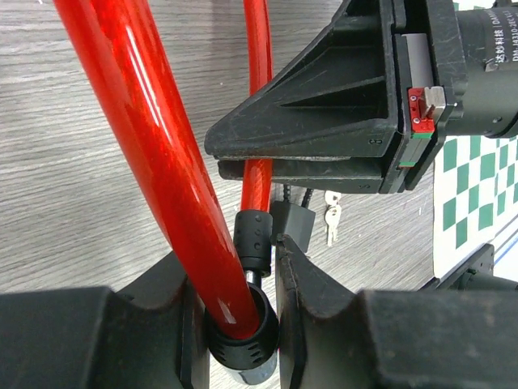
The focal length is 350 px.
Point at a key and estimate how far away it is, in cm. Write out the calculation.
Position in the image: (333, 215)
Edge pixels: (328, 245), (333, 206)
Size in pixels = √((333 - 328)² + (245 - 206)²) = 39 px
Real size ≈ 3.4 cm
Distance from the camera = focal length · real size / size in pixels = 350 · 3.4 / 39 = 30.5 cm
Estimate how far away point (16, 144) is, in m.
0.153
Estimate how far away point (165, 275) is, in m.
0.092
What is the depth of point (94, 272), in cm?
18.0
